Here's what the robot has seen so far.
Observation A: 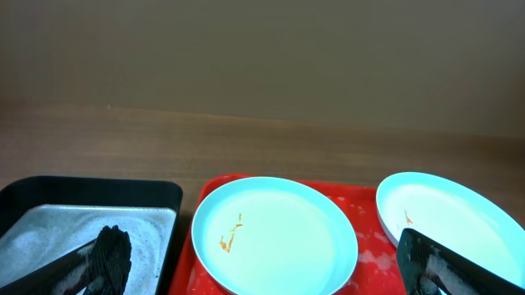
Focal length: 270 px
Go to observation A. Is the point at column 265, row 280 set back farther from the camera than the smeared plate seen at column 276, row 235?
No
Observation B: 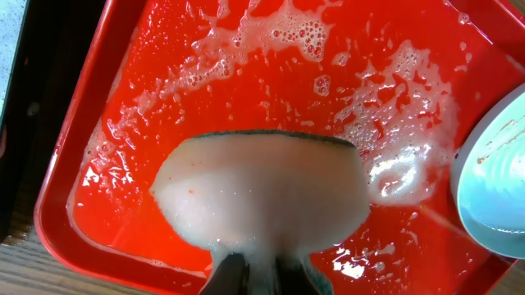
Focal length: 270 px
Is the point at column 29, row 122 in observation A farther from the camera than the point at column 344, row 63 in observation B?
Yes
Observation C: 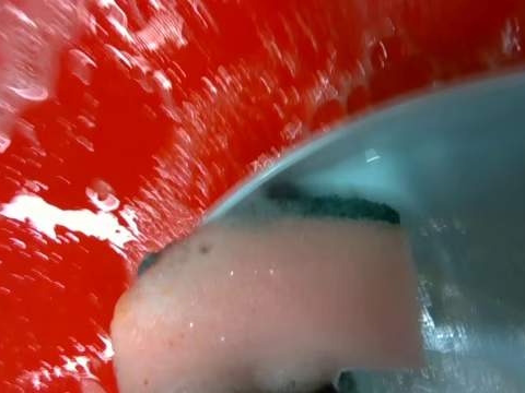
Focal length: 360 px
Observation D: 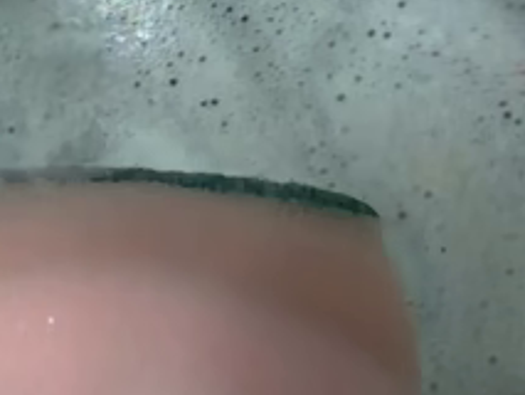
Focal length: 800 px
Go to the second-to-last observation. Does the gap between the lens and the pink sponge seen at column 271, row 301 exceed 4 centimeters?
Yes
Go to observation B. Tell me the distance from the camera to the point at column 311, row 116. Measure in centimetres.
19.0 centimeters
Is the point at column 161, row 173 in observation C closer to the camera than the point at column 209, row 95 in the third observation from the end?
Yes
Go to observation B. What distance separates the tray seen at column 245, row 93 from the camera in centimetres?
17.7 centimeters
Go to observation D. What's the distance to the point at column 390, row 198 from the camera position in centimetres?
13.9 centimeters
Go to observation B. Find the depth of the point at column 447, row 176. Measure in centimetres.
23.0 centimeters
